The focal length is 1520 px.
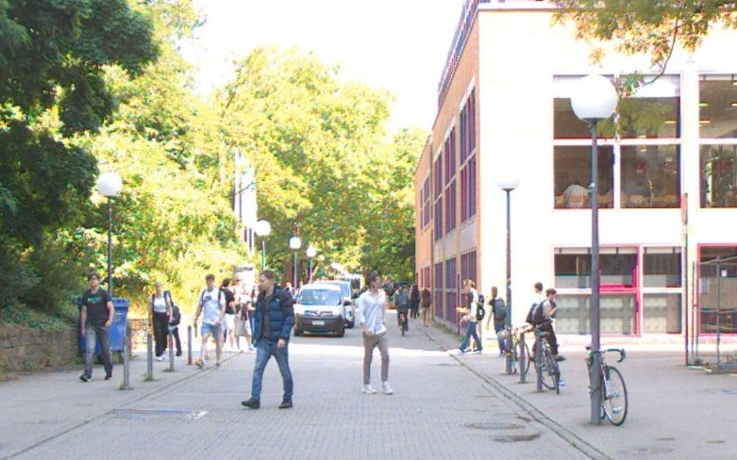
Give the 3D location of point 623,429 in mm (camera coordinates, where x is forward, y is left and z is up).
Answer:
(16962, -2860, -2139)

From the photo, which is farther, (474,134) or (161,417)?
(474,134)

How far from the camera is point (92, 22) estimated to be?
29.3 m

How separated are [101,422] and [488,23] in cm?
2698

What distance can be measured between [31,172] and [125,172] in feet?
36.2

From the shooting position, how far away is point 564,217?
42903 mm

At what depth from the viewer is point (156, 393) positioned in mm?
23717

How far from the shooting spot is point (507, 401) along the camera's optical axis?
73.3 feet

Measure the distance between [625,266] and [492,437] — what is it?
36.8m

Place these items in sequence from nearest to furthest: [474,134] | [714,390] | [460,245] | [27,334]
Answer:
[714,390]
[27,334]
[474,134]
[460,245]

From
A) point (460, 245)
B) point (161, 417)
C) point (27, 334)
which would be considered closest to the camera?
point (161, 417)

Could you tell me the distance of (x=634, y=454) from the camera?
14.4 m

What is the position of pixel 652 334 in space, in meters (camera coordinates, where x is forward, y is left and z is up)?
(42.81, -8.03, -2.82)

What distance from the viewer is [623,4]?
1155 inches

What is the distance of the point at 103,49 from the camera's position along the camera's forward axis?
29137 millimetres

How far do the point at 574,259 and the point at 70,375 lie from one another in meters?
27.2

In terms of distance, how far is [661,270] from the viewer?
4738cm

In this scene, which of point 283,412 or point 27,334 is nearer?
point 283,412

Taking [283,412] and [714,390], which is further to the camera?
[714,390]

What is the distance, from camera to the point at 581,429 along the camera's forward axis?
17.2 m

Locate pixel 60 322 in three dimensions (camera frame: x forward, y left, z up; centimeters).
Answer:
(3168, 638, -184)

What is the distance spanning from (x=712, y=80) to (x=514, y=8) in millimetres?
6928

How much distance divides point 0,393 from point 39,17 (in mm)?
7049
